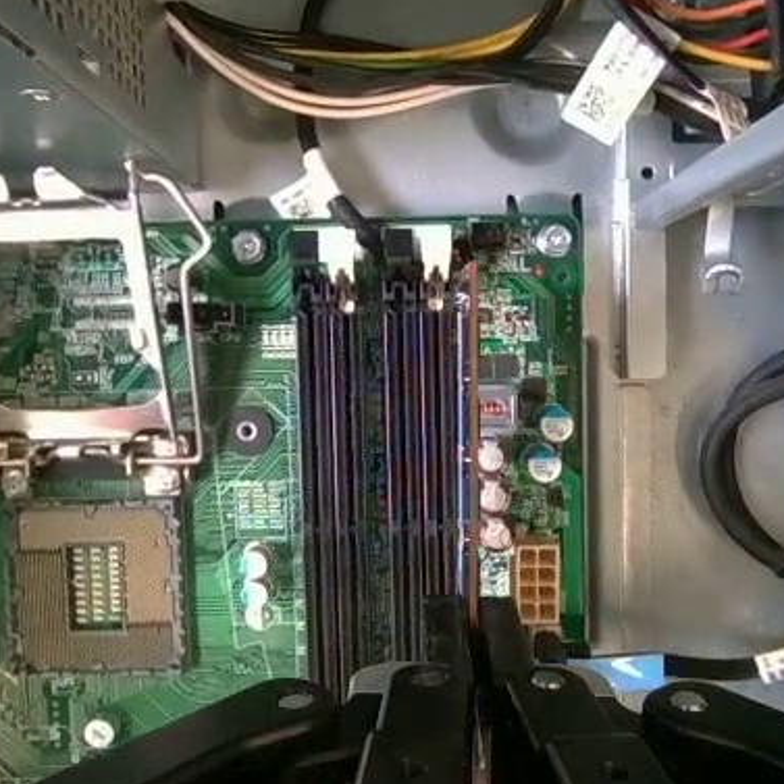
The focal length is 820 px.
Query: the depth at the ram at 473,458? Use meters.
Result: 0.190 meters
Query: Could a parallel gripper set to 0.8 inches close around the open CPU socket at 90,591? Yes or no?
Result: no
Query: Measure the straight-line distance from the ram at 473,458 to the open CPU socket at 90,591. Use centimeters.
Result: 9.7 centimeters
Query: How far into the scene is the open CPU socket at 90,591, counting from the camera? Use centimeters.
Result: 19.7 centimeters
